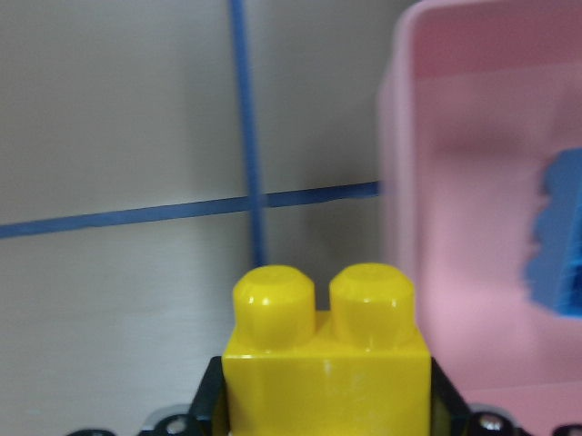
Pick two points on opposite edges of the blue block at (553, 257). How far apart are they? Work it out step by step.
Actual span ≈ 9.5 cm
Edge pixels: (553, 163), (553, 310)
Span in the image = 310 - 163 = 147 px
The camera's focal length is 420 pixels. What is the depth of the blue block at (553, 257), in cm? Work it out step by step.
Distance = focal length · actual span / span in the image = 420 · 9.5 / 147 = 27.1 cm
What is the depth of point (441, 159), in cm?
29.0
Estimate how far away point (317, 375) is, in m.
0.126
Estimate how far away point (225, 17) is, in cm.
28.8
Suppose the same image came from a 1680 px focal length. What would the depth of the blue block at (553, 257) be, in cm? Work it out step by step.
Distance = focal length · actual span / span in the image = 1680 · 9.5 / 147 = 108.6 cm
